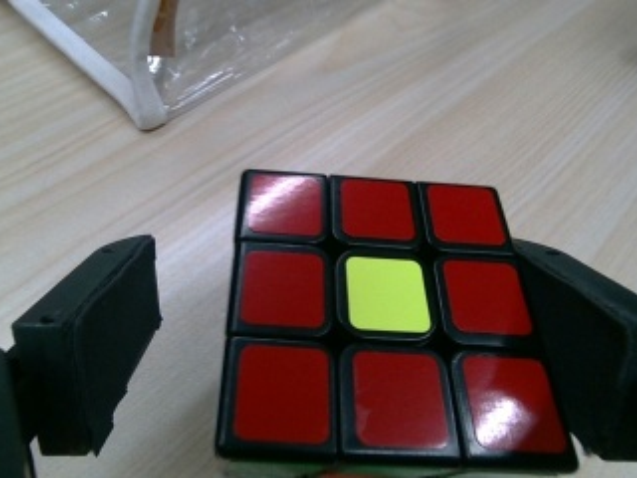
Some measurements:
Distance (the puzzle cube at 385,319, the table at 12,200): 142 millimetres
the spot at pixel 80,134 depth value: 165 millimetres
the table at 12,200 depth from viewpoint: 145 millimetres
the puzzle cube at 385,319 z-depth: 75 millimetres
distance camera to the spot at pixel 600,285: 72 millimetres
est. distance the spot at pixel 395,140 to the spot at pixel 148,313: 131 millimetres
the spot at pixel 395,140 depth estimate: 186 millimetres
